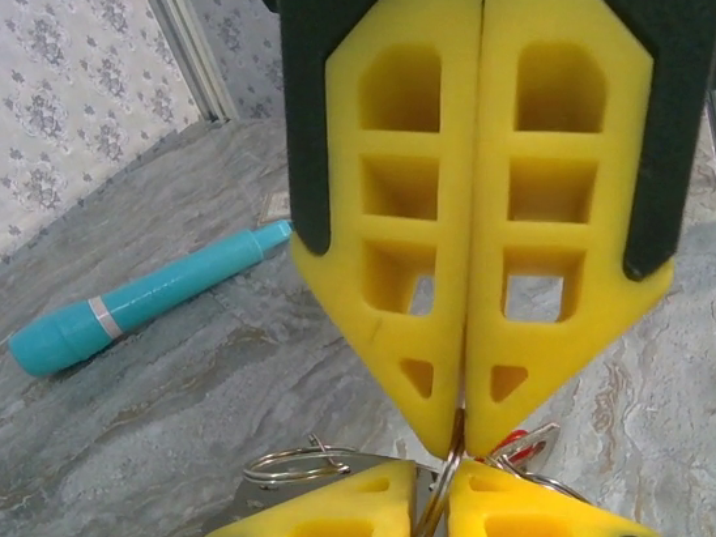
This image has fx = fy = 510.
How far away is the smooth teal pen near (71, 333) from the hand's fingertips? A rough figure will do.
16 inches
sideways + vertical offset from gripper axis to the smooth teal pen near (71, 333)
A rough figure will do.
11 inches to the left and 5 inches down
